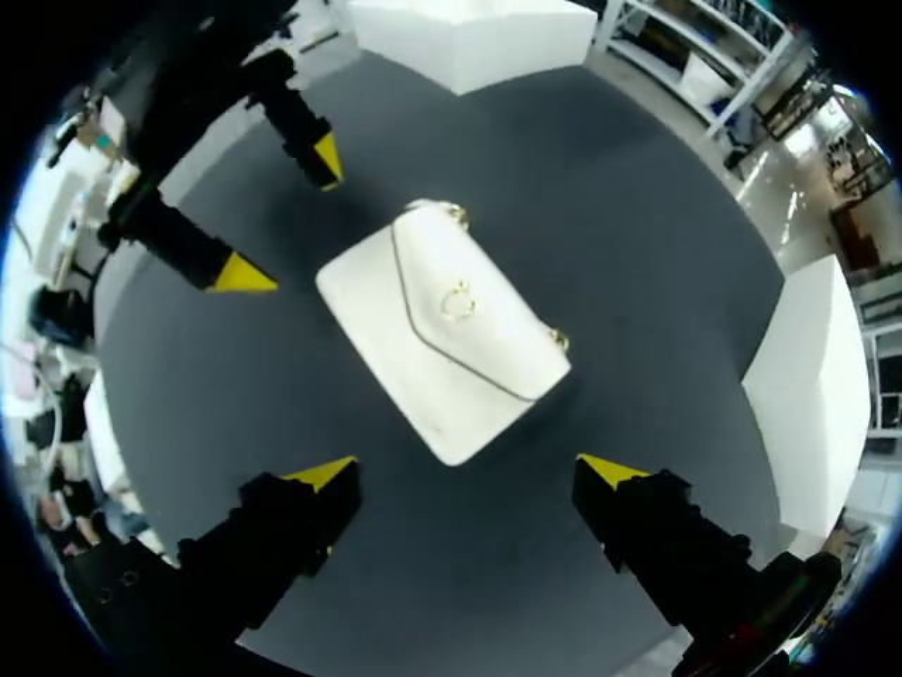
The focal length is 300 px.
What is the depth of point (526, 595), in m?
0.252
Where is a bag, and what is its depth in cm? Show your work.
Pixel: (444, 346)
Opposite edges: (376, 378), (505, 278)
Span in the image = √((505 - 376)² + (378 - 278)²) = 163 px
True span ≈ 13.0 cm
Depth = focal length · true span / span in the image = 300 · 13.0 / 163 = 23.9 cm
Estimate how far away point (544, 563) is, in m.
0.257
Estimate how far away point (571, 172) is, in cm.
31.2
